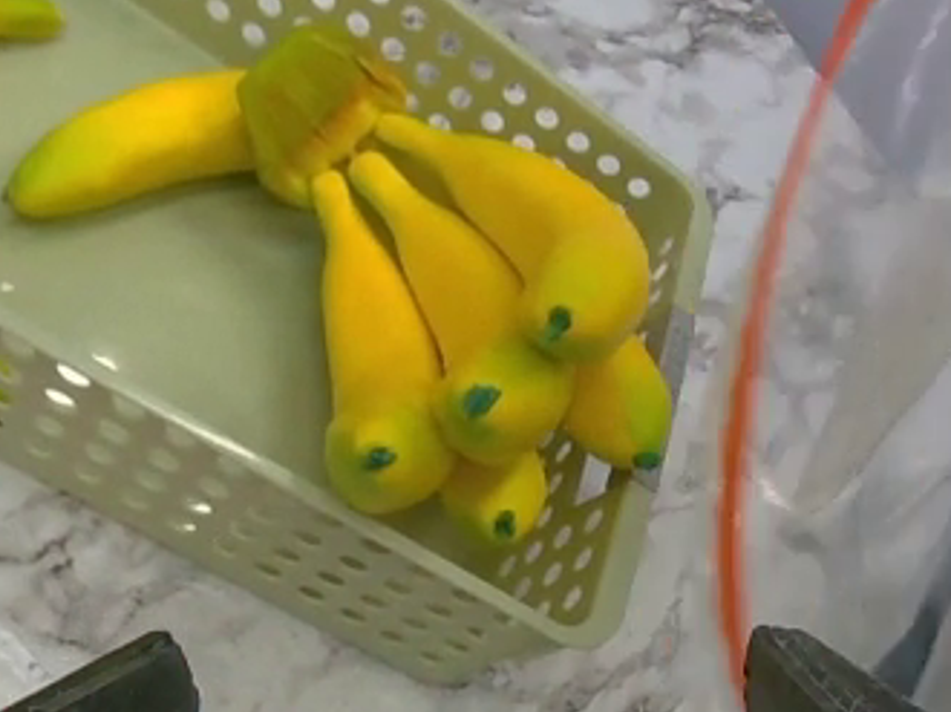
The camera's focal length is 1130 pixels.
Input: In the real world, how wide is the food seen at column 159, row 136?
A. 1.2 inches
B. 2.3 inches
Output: A.
